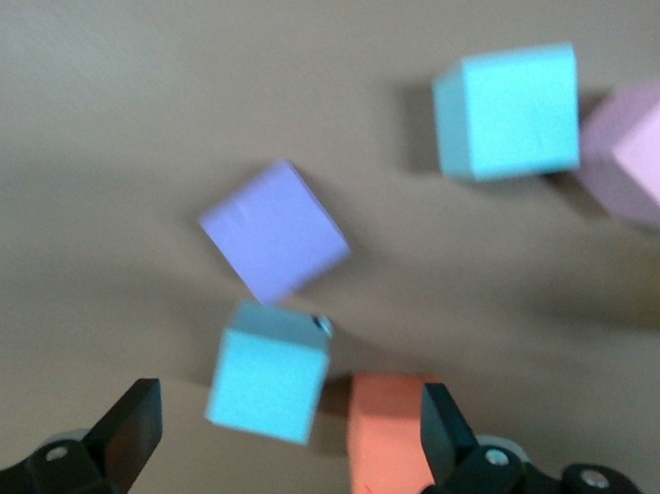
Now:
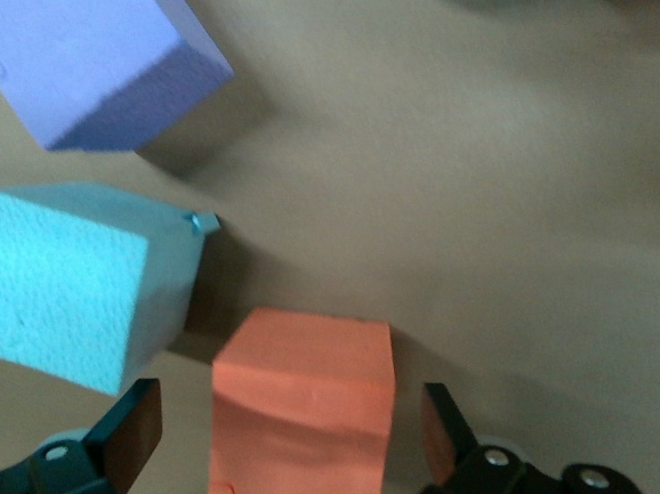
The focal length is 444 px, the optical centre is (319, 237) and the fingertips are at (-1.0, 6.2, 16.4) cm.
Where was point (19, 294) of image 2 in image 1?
[246, 389]
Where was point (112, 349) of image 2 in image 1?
[298, 414]
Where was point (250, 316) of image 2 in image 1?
[359, 380]
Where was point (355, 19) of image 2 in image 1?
[419, 202]
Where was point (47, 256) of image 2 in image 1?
[261, 364]
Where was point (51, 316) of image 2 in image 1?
[263, 400]
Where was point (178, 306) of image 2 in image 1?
[322, 381]
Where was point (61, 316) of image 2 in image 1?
[268, 399]
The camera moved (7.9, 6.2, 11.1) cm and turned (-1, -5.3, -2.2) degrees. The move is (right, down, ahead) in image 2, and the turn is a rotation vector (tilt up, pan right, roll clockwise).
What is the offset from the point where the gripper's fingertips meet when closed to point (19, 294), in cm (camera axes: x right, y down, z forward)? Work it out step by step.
Same point in image 1: (246, 389)
Lens distortion: small
Corrected for the turn = (246, 389) rotated by (1, 5.3, 2.2) degrees = (282, 377)
Shift in x = 282 - 19 = 263 px
Pixels from centre = 282 - 319 = -37 px
Depth = (focal length · move right - pixels from centre · move ahead) / shift = (444 · 7.9 - (-37) · 11.1) / 263 = (3507.6 - (-410.7)) / 263 = 3918.3 / 263 = 14.9 cm
Right of the camera ≈ -10.2 cm
Down from the camera ≈ 2.0 cm
From the fingertips = (right, down, depth) - fingertips = (-10.2, 2.0, 14.9) - (-1.0, 6.2, 16.4) = (-9.2, -4.2, -1.5) cm
Between the fingers? no
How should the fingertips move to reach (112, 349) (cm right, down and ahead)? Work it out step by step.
Same point in image 1: (298, 414)
Lens distortion: small
Corrected for the turn = (298, 414) rotated by (1, 5.3, 2.2) degrees = (333, 405)
Shift in x = 333 - 112 = 221 px
Pixels from centre = 333 - 319 = 14 px
Depth = (focal length · move right - pixels from centre · move ahead) / shift = (444 · 7.9 - 14 · 11.1) / 221 = (3507.6 - 155.4) / 221 = 3352.2 / 221 = 15.2 cm
Right of the camera = (x - centre x) · depth / focal length = (112 - 319) · 15.2 / 444 = -7.1 cm
Down from the camera = (y - centre y) · depth / focal length = (349 - 237) · 15.2 / 444 = 3.8 cm
From the fingertips = (right, down, depth) - fingertips = (-7.1, 3.8, 15.2) - (-1.0, 6.2, 16.4) = (-6.1, -2.4, -1.2) cm
Between the fingers? no
